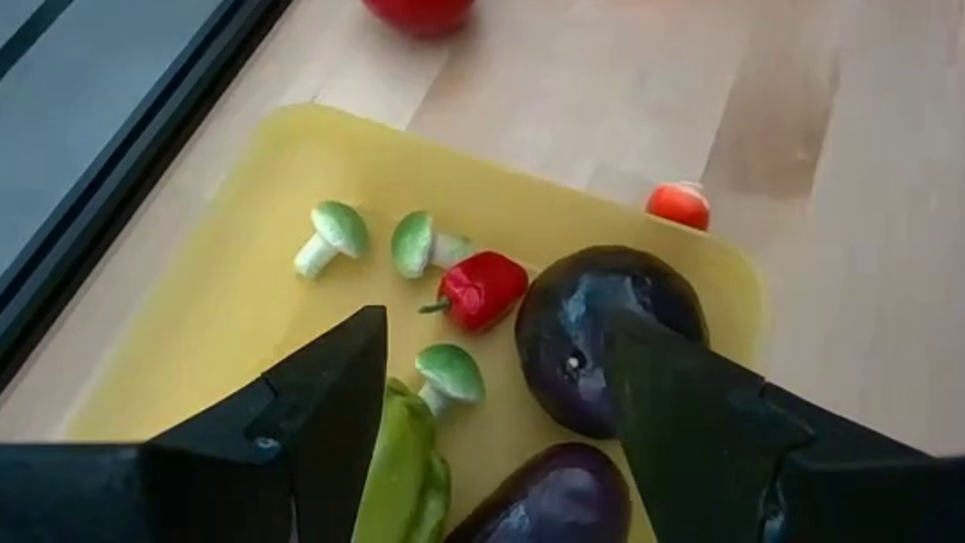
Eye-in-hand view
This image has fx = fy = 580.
Zoomed in at the bottom of this image and scrolling up, which of the green pepper near x=405, y=471 or the small red pepper near x=483, y=284 comes into view first?
Answer:
the green pepper
Does a leftward nudge carry the yellow basket near x=233, y=313 away from the centre or toward the centre of the image?
Answer:
away from the centre
